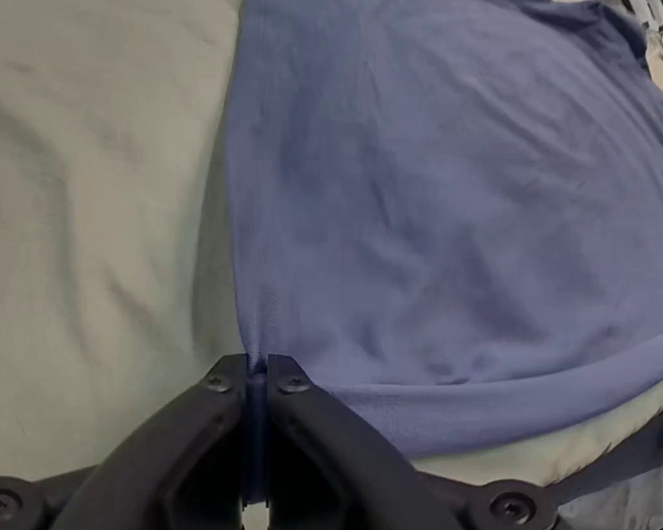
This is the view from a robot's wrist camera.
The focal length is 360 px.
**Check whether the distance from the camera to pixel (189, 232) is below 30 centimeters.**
Yes.

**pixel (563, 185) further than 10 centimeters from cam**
Yes.

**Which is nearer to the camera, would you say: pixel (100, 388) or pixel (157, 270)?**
Pixel (100, 388).

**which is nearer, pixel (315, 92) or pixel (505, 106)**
Pixel (315, 92).

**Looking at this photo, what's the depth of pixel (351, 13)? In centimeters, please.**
~25.3 centimeters.

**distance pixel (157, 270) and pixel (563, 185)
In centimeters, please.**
~26.2 centimeters.

